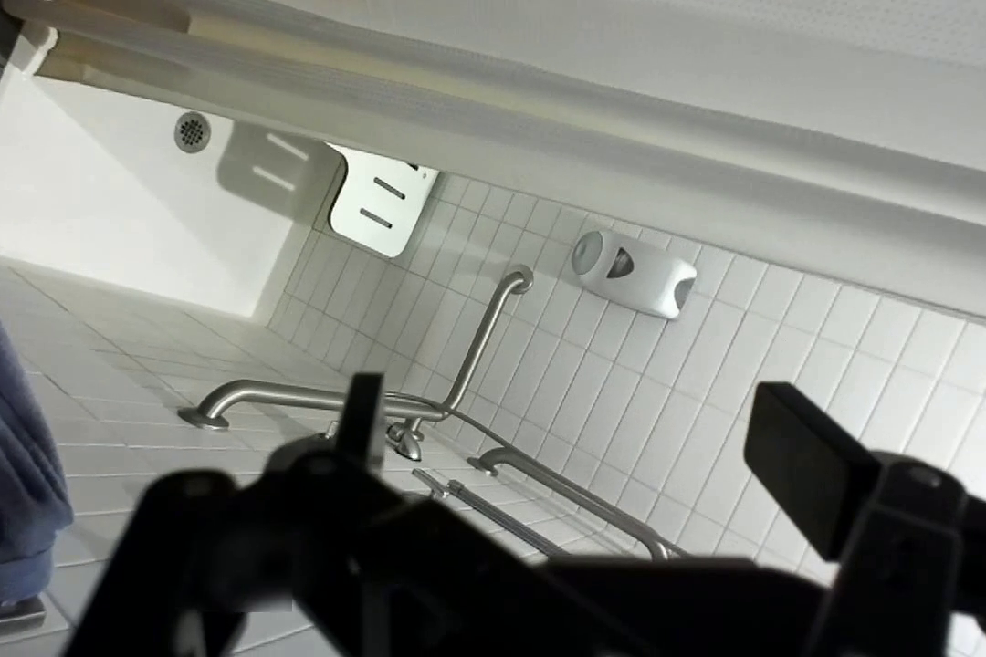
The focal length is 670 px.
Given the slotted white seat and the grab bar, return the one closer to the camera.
Weighing the slotted white seat against the grab bar for camera distance, the nearer is the grab bar.

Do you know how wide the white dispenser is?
Side to side, the width of the white dispenser is about 14 cm.

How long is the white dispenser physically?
In real life, the white dispenser is about 27 cm long.

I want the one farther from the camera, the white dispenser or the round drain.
Between the white dispenser and the round drain, the more distant from the lens is the round drain.

